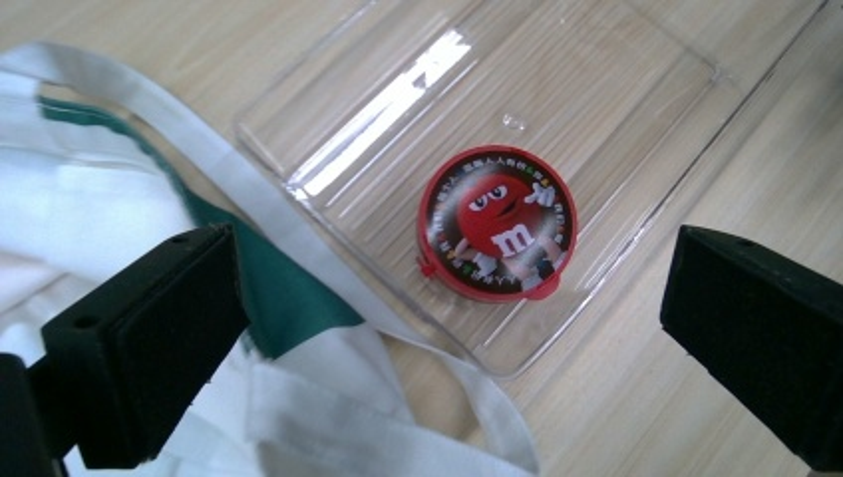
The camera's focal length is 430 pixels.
Would the round red candy tin go between two walls 10 centimetres apart?
yes
what is distance of the round red candy tin to the camera
[cm] Number only.
17.8
